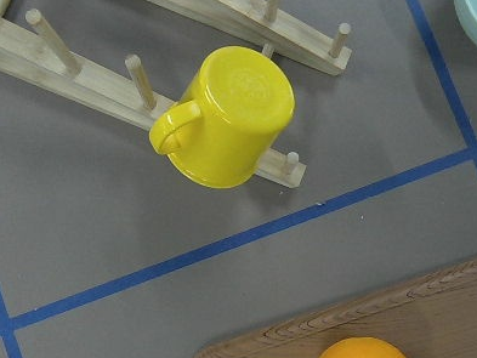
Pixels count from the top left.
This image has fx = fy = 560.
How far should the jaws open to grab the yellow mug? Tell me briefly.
Probably around 62 mm.
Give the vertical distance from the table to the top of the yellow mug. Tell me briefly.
It reaches 115 mm.
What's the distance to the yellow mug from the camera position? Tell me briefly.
Depth: 345 mm.
